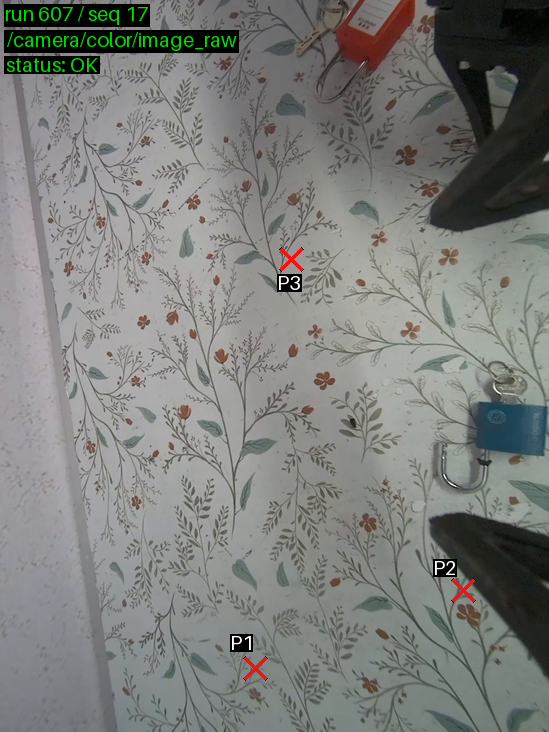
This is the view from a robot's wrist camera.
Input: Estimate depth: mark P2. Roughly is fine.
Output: Roughly 24 cm.
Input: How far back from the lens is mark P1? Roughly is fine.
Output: About 30 cm from the camera.
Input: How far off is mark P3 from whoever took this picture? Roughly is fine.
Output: Estimated at 30 cm.
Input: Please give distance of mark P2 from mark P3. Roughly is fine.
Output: 31 cm
